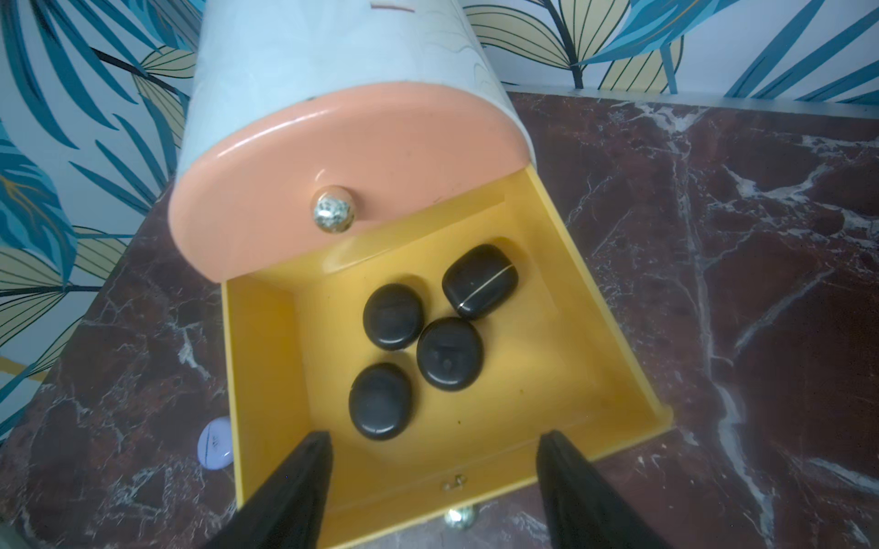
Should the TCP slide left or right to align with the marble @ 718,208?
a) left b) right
b)
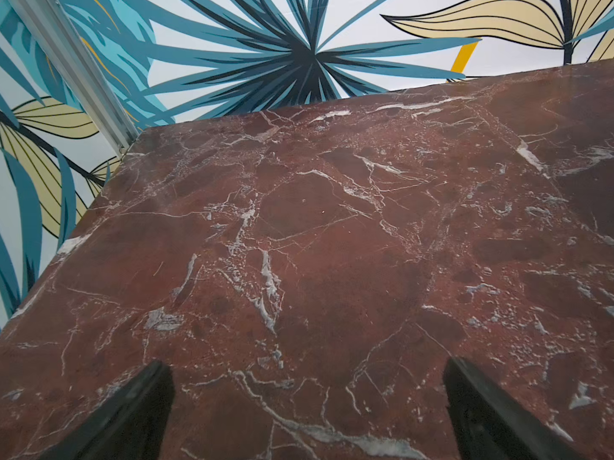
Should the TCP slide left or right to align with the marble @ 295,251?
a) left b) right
a)
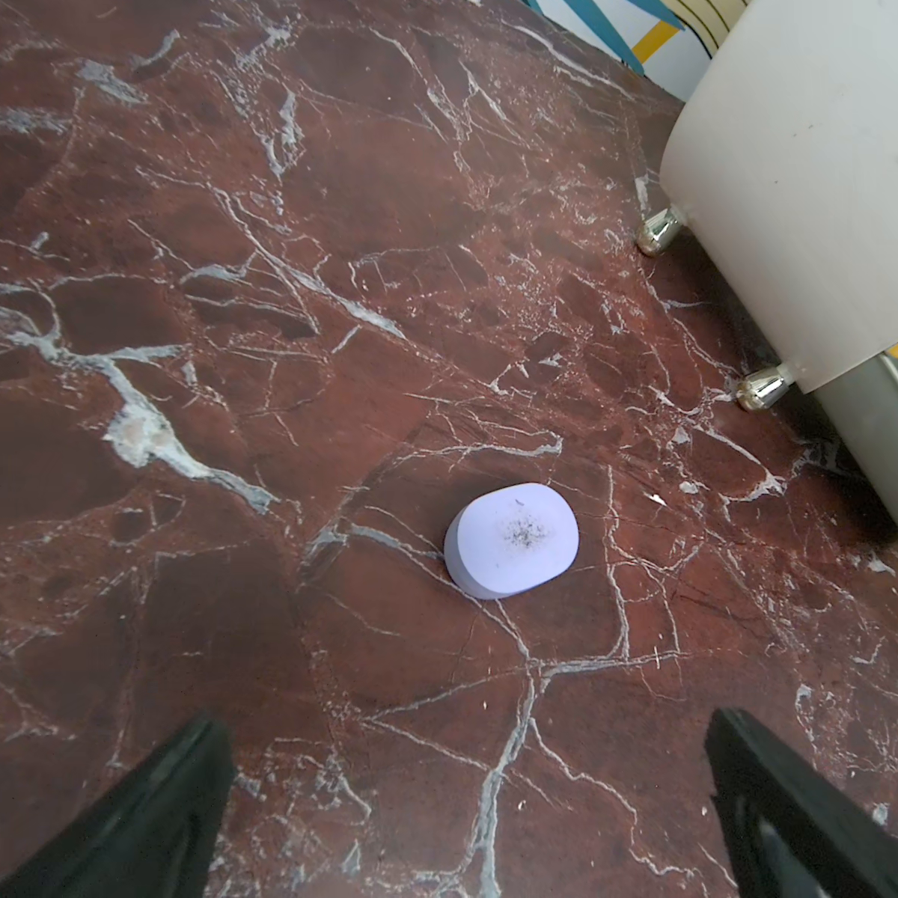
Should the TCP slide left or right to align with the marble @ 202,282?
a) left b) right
a)
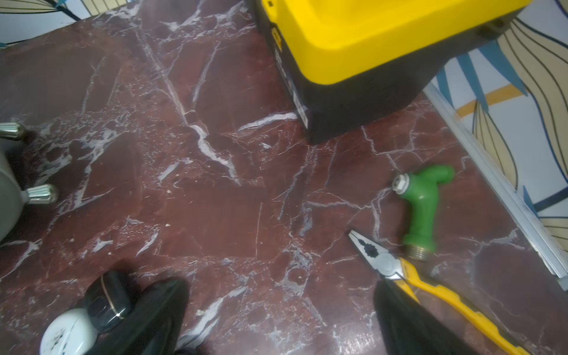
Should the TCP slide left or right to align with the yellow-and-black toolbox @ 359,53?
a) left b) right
b)
